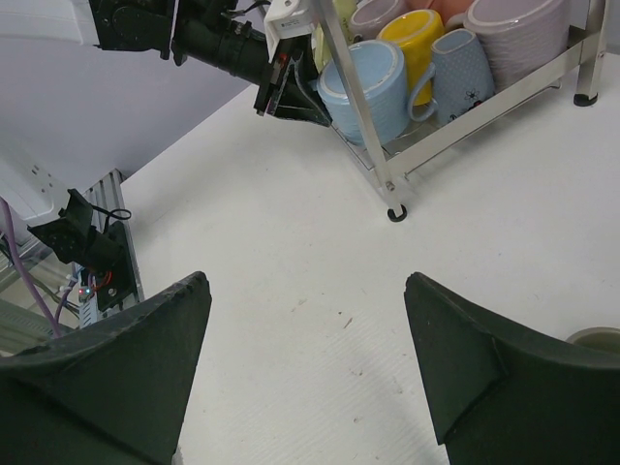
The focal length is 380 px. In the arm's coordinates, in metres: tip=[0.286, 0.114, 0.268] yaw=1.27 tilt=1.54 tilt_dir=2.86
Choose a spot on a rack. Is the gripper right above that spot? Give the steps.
Rack: pixel (384, 164)
Going straight down, the gripper lands at: (425, 414)
Offset right in the image ≈ 0.013 m (measured parallel to the ground, though from here the point appears left of the landing spot)
Offset up in the image ≈ 0.221 m
Image right, in the arm's axes = (cos(yaw), sin(yaw)) = (cos(1.27), sin(1.27)) = (0.296, 0.955)
Image up, in the arm's axes = (-sin(yaw), cos(yaw)) = (-0.955, 0.296)
Move = offset right * image right + offset up * image up = 0.013 * (0.296, 0.955) + 0.221 * (-0.955, 0.296) = (-0.207, 0.078) m
Goal = tip + move = (0.286, 0.114) + (-0.207, 0.078) = (0.079, 0.192) m
Length of the move = sqrt((-0.207)^2 + 0.078^2) = 0.221 m
Lined up (within 0.02 m)? 0.221 >= 0.02, so no
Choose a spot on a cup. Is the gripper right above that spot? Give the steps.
Cup: pixel (459, 70)
Going straight down, the gripper lands at: (425, 414)
Offset right in the image ≈ 0.111 m
Offset up in the image ≈ 0.301 m
Image right, in the arm's axes = (cos(yaw), sin(yaw)) = (cos(1.27), sin(1.27)) = (0.296, 0.955)
Image up, in the arm's axes = (-sin(yaw), cos(yaw)) = (-0.955, 0.296)
Move = offset right * image right + offset up * image up = 0.111 * (0.296, 0.955) + 0.301 * (-0.955, 0.296) = (-0.255, 0.195) m
Goal = tip + move = (0.286, 0.114) + (-0.255, 0.195) = (0.031, 0.309) m
Length of the move = sqrt((-0.255)^2 + 0.195^2) = 0.321 m
Lined up (within 0.02 m)? 0.321 >= 0.02, so no
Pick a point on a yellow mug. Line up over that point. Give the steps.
Yellow mug: pixel (414, 31)
Going straight down, the gripper lands at: (425, 414)
Offset right in the image ≈ 0.080 m (measured parallel to the ground, though from here the point appears left of the landing spot)
Offset up in the image ≈ 0.385 m
Image right, in the arm's axes = (cos(yaw), sin(yaw)) = (cos(1.27), sin(1.27)) = (0.296, 0.955)
Image up, in the arm's axes = (-sin(yaw), cos(yaw)) = (-0.955, 0.296)
Move = offset right * image right + offset up * image up = 0.080 * (0.296, 0.955) + 0.385 * (-0.955, 0.296) = (-0.344, 0.190) m
Goal = tip + move = (0.286, 0.114) + (-0.344, 0.190) = (-0.058, 0.304) m
Length of the move = sqrt((-0.344)^2 + 0.190^2) = 0.393 m
Lined up to begin with (within 0.02 m)? 0.393 >= 0.02, so no
